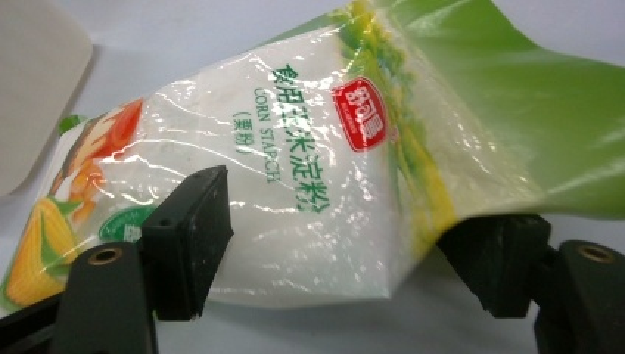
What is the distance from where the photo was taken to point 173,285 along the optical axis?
6.6cm

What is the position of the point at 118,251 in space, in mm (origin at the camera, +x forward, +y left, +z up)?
(65, 39, -15)

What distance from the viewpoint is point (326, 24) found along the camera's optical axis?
155 mm

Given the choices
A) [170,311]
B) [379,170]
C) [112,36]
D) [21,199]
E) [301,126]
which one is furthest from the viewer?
[112,36]

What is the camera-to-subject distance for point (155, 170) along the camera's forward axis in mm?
109

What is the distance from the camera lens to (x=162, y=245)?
0.211ft

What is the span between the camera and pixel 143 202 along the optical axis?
0.332 feet

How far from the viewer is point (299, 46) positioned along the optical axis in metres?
0.14

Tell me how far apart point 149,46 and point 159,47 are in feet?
0.03

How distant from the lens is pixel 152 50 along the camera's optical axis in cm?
21.9

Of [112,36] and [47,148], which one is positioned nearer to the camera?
[47,148]

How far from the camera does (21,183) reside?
206 mm

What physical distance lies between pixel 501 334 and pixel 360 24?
0.434 ft

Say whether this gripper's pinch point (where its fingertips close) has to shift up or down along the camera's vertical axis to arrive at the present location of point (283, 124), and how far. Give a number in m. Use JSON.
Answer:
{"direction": "up", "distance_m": 0.027}

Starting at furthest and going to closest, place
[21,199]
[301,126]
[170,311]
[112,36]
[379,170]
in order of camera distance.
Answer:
1. [112,36]
2. [21,199]
3. [301,126]
4. [379,170]
5. [170,311]

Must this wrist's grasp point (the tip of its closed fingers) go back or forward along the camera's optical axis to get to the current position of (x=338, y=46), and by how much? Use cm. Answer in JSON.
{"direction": "forward", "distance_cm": 2.7}

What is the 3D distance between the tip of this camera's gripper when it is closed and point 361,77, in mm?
48

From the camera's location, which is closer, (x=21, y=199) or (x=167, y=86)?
(x=167, y=86)

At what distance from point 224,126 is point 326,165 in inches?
1.81

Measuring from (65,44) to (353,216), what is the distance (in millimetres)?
233

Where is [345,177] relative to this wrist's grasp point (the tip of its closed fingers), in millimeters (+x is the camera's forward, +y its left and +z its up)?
(-15, -1, 6)

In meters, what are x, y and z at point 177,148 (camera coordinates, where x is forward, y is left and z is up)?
(0.117, 0.049, 0.010)

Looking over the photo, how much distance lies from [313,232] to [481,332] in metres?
0.07

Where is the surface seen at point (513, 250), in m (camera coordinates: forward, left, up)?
(0.067, -0.043, -0.015)

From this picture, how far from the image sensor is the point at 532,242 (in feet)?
0.22

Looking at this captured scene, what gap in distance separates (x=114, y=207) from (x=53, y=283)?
0.088 feet

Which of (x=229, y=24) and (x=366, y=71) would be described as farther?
(x=229, y=24)
